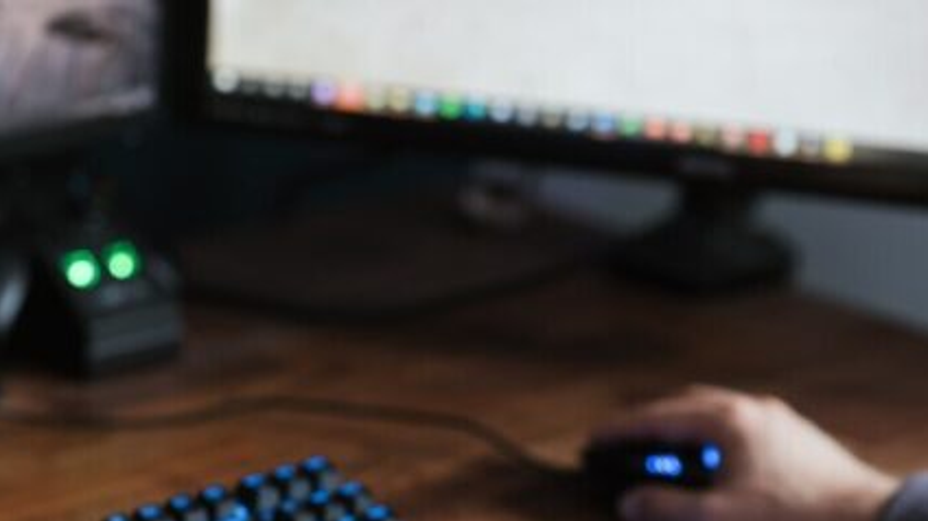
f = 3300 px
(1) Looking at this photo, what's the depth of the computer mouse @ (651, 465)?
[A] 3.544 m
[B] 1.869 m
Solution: B
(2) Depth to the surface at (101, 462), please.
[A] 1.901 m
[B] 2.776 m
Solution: A
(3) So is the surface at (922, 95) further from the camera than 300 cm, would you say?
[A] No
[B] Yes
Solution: A
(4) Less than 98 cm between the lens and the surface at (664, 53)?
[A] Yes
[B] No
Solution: B
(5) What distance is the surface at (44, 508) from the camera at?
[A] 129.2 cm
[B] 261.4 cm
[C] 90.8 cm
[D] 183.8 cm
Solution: D
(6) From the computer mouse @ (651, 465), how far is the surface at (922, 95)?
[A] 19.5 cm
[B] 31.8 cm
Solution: B
